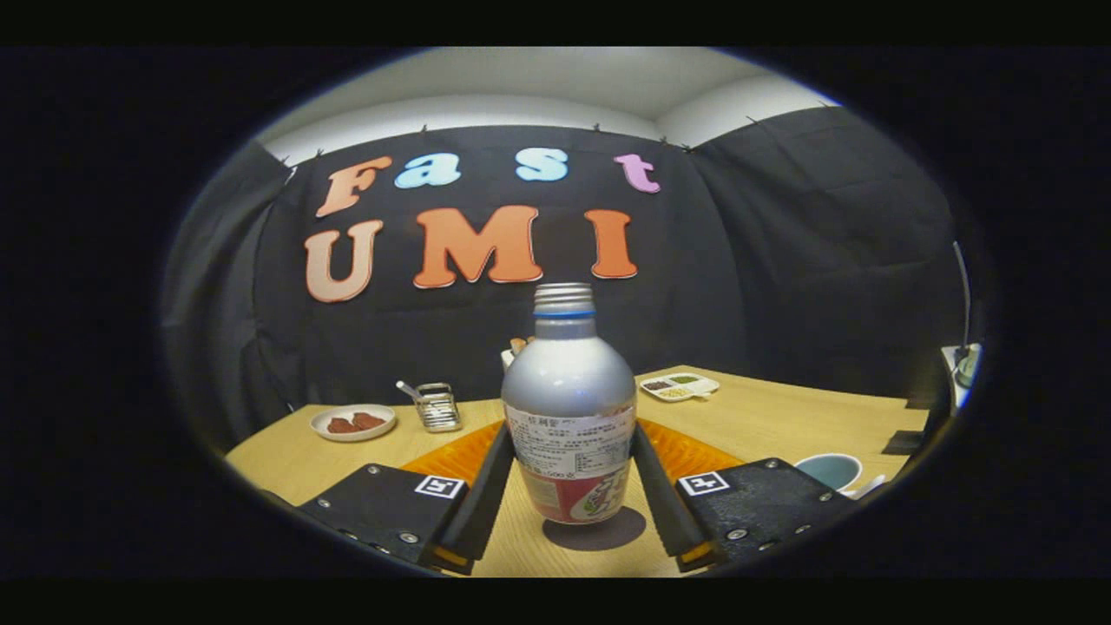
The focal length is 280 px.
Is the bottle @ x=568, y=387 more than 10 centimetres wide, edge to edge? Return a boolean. false
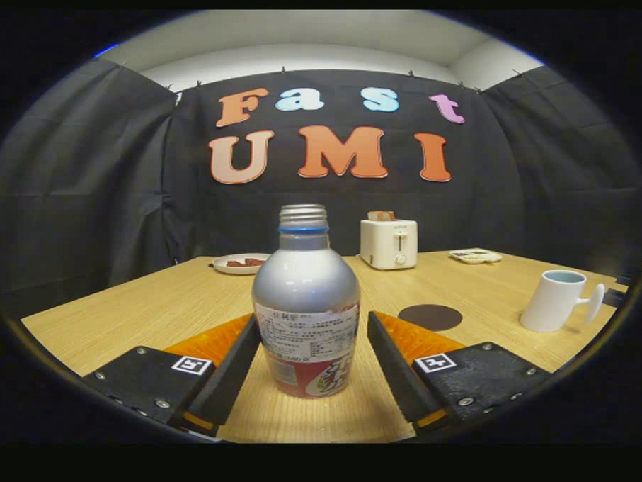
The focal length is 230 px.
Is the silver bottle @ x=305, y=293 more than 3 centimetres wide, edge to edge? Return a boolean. true
